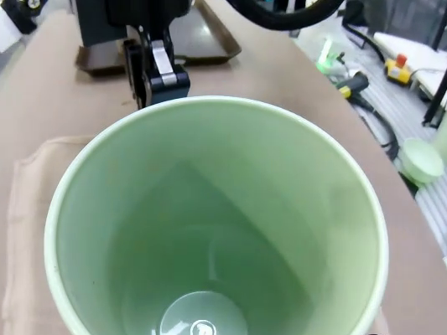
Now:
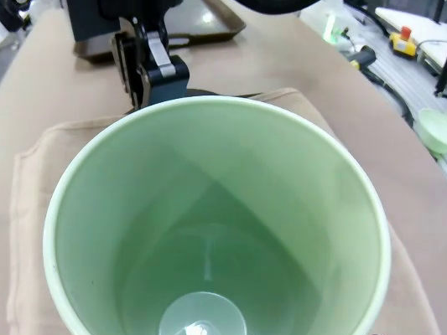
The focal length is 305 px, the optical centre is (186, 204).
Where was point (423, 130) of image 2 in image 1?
[406, 159]
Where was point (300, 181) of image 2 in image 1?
[258, 226]
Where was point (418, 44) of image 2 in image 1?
[413, 72]
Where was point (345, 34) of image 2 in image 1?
[340, 59]
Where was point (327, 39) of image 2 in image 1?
[322, 63]
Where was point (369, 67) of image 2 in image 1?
[361, 93]
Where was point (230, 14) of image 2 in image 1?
[227, 37]
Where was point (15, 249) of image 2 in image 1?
[12, 252]
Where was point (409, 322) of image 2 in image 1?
out of view
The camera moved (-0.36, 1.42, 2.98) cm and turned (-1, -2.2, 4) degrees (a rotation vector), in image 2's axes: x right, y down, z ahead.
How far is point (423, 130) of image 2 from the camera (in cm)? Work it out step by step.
Same point in image 1: (406, 159)
Lens distortion: too large to triangulate
Estimated depth ≈ 47.3 cm
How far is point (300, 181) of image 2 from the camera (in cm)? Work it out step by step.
Same point in image 1: (258, 226)
Lens distortion: too large to triangulate
Estimated depth ≈ 11.0 cm
